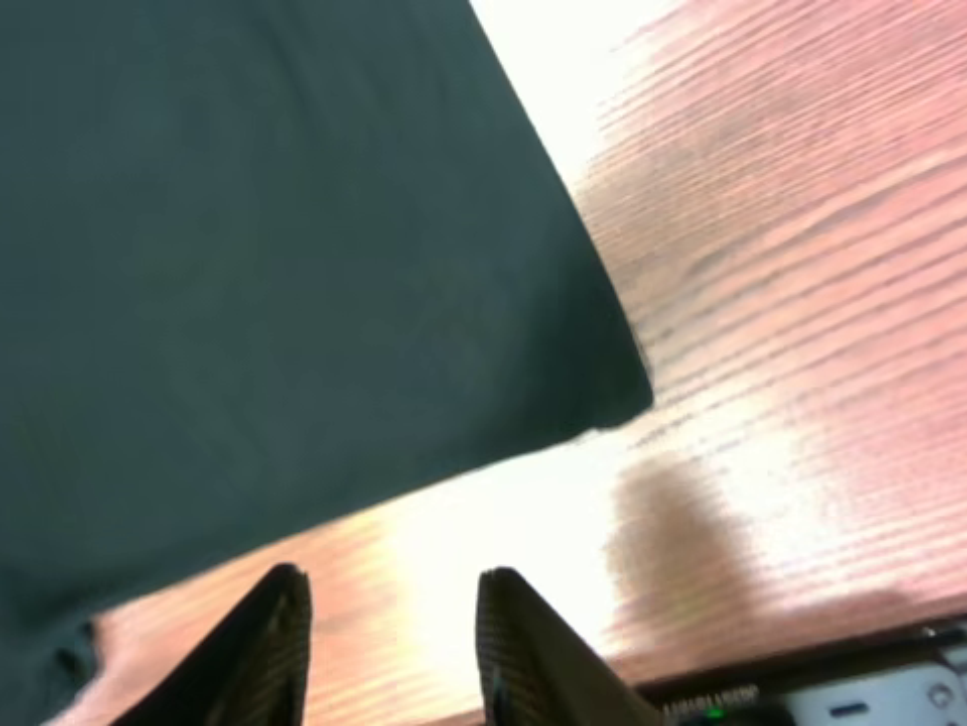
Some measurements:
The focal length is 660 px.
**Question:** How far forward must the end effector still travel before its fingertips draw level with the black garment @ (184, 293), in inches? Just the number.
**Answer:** 9.1

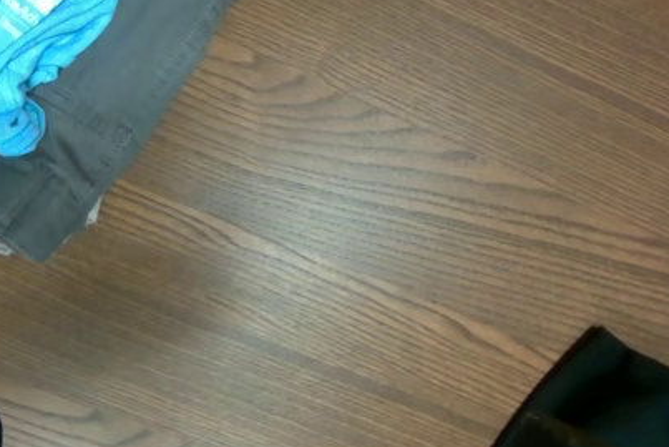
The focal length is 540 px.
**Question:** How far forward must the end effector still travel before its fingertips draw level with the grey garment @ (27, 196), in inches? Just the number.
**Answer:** 8.3

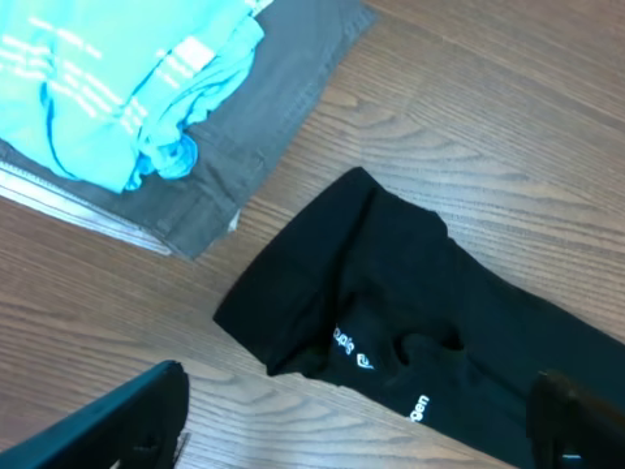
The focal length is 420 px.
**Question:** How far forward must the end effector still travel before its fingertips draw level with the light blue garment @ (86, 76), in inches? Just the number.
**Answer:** 9.0

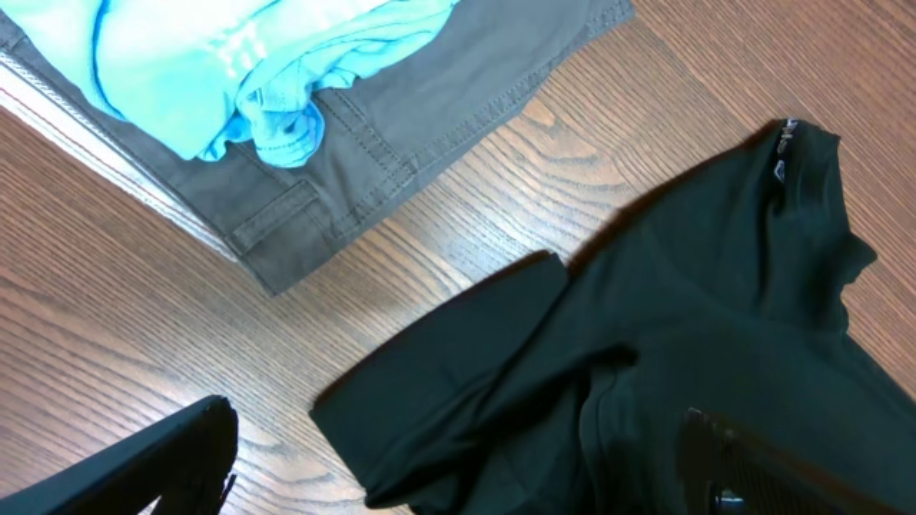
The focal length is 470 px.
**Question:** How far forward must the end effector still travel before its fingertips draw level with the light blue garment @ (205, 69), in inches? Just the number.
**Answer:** 5.7

